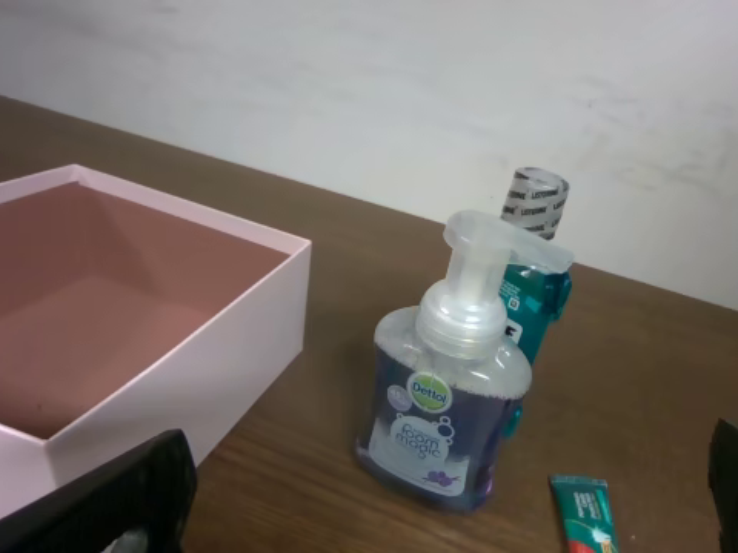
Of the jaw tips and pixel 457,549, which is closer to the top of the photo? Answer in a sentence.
The jaw tips are nearer the top of the photo than pixel 457,549.
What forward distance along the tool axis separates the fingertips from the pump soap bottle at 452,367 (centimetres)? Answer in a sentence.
Looking down the gripper's axis, the fingertips are behind the pump soap bottle at 452,367 by 12.6 centimetres.
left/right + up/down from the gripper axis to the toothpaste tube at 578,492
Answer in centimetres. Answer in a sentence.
The in-plane displacement from the gripper axis to the toothpaste tube at 578,492 amounts to 8.7 centimetres right and 17.2 centimetres down.
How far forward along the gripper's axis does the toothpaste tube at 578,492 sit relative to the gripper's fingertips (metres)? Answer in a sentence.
The axial distance from the jaws to the toothpaste tube at 578,492 is 0.146 metres.
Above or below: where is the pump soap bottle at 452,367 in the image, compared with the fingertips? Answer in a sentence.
The pump soap bottle at 452,367 appears above the fingertips in the image.
